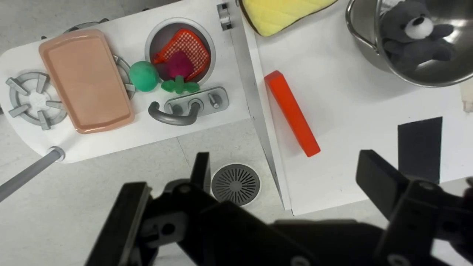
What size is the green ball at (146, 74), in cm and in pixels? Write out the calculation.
True span ~ 5.9 cm
Edge pixels: (131, 82), (156, 70)
Span in the image = sqrt((156 - 131)**2 + (82 - 70)**2) = 28 px
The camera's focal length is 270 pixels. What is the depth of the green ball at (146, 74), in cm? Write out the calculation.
Distance from the camera = focal length * true span / span in the image = 270 * 5.9 / 28 = 56.9 cm
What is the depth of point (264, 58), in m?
0.271
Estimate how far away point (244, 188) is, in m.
1.267
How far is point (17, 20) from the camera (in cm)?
97.9
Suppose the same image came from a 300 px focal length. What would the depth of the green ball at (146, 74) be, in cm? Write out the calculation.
Distance from the camera = focal length * true span / span in the image = 300 * 5.9 / 28 = 63.2 cm
